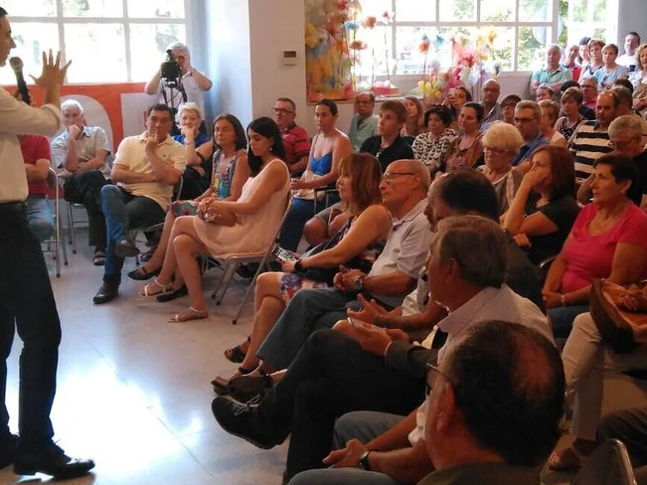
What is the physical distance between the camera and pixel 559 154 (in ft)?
11.4

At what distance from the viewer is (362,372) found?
2.34 m

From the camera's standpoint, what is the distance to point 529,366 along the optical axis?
126cm

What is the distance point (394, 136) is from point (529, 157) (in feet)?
3.90

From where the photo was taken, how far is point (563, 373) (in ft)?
4.28

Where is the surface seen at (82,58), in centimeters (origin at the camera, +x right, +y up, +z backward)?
(-221, 171, -763)

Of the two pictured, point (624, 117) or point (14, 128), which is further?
point (624, 117)

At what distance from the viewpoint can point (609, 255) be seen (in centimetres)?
307

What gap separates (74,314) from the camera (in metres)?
4.93

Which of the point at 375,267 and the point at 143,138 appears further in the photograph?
the point at 143,138

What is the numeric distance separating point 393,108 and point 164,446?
3076 mm

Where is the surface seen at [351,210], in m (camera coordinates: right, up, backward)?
(0.12, 0.14, -3.53)

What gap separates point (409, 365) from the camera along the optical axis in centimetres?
224

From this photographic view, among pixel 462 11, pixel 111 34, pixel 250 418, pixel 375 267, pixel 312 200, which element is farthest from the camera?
pixel 462 11

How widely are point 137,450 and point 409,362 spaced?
1373mm

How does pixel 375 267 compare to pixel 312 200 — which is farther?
pixel 312 200

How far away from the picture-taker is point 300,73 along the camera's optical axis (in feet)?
24.4

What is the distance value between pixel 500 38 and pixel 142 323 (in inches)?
276

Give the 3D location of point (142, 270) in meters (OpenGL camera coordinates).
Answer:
(-1.19, -0.18, -5.51)

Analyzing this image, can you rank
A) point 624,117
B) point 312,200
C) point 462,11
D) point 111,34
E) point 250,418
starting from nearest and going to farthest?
point 250,418, point 624,117, point 312,200, point 111,34, point 462,11

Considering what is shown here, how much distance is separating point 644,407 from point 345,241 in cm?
149

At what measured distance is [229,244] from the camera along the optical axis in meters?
4.75

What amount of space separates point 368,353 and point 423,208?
100 cm
